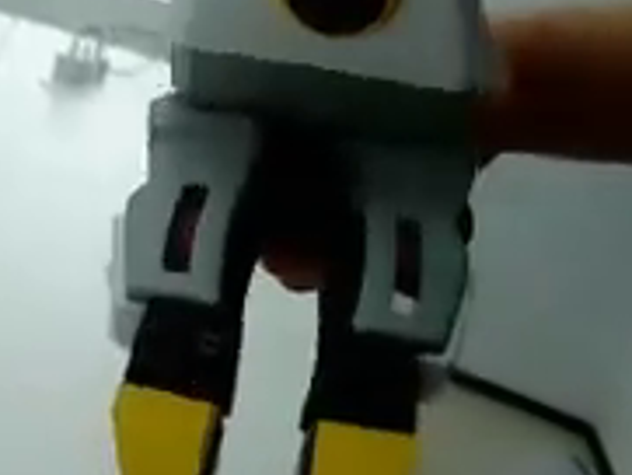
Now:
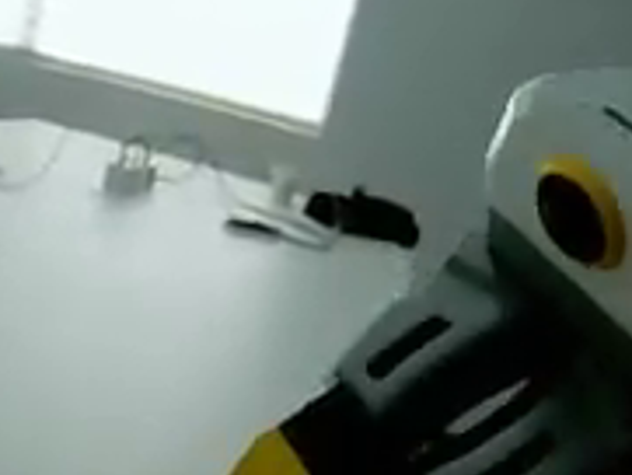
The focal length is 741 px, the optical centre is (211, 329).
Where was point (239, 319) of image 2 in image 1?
hidden
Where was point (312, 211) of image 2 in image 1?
hidden
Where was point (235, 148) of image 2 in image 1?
hidden
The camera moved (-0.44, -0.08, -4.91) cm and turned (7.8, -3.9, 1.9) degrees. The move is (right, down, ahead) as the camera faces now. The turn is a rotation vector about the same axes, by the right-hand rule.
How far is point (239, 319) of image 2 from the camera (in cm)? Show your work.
Same point in image 1: hidden, so can't triangulate
Depth by eye ≈ 93.9 cm
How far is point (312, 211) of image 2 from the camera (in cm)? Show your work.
Same point in image 1: hidden, so can't triangulate
Depth by eye ≈ 178.5 cm
